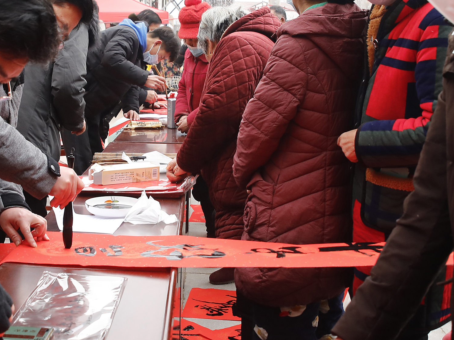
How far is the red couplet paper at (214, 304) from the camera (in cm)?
372.3
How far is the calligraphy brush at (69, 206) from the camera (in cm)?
199.6
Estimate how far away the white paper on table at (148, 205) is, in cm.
252.9
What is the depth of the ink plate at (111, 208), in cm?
264.5
